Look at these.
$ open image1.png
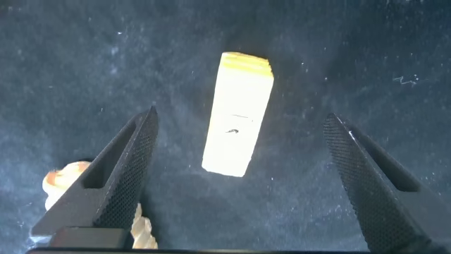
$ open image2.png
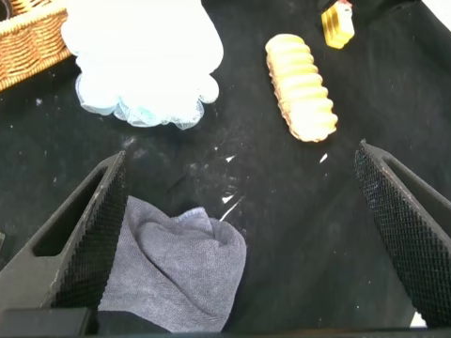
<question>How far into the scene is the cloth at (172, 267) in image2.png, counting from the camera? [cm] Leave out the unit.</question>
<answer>22.4</answer>
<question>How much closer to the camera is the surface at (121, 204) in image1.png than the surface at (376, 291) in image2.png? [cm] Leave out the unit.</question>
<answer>26.2</answer>
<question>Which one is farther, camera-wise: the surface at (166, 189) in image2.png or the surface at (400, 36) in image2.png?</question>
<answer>surface at (400, 36) in image2.png</answer>
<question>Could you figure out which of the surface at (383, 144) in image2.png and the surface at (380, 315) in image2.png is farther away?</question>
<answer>surface at (383, 144) in image2.png</answer>
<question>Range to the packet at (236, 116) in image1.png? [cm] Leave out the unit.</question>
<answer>11.4</answer>
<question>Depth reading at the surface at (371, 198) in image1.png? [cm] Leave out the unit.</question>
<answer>8.4</answer>
